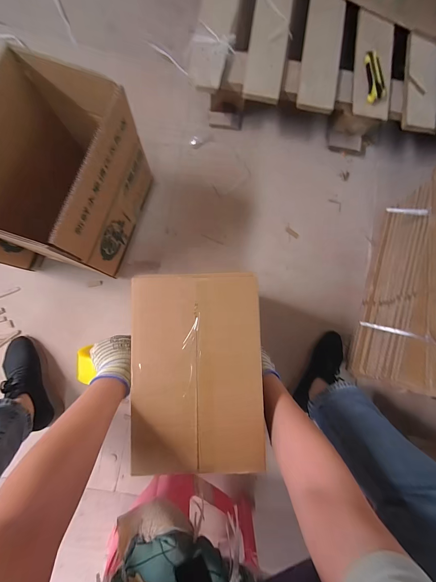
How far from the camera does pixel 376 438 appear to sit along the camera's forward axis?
426 mm

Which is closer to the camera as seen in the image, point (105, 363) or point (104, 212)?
point (105, 363)

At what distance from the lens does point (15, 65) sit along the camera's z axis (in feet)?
1.38

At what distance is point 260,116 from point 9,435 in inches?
39.61

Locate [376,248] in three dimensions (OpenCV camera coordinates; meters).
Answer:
(0.478, -0.128, 0.749)

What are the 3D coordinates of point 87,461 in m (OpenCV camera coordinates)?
(-0.158, 0.206, 0.301)

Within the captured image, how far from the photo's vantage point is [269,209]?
2.470ft

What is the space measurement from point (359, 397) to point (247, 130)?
796 mm

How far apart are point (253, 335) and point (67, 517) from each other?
0.30 m

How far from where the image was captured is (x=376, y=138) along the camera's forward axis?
0.82 meters

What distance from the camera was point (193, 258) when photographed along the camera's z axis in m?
0.71

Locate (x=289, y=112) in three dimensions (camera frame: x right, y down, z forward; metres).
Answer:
(0.231, -0.572, 0.799)

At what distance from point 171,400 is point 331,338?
19.66 inches

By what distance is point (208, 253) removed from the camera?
70.8 cm

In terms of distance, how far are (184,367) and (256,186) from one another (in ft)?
1.96

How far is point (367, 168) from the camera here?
0.81 metres

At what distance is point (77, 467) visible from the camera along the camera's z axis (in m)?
0.28

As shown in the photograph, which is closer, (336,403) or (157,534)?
(157,534)

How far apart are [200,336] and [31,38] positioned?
1.05 m

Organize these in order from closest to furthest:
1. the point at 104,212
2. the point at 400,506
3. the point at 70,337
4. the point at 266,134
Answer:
the point at 400,506
the point at 104,212
the point at 70,337
the point at 266,134

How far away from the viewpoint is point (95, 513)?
2.135ft

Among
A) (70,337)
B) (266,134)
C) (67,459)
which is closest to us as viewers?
(67,459)
